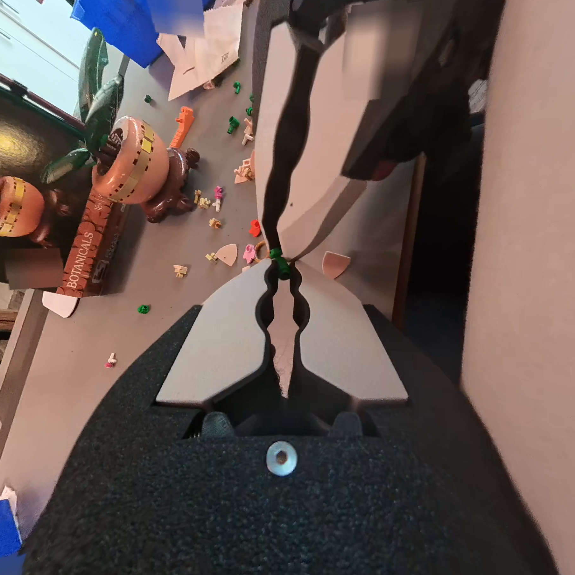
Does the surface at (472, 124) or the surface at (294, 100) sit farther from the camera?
surface at (472, 124)

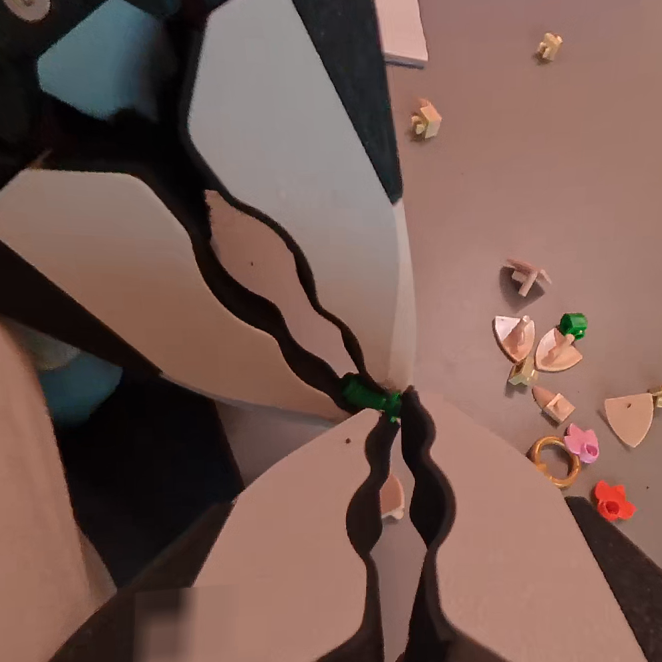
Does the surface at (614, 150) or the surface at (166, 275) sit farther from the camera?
surface at (614, 150)

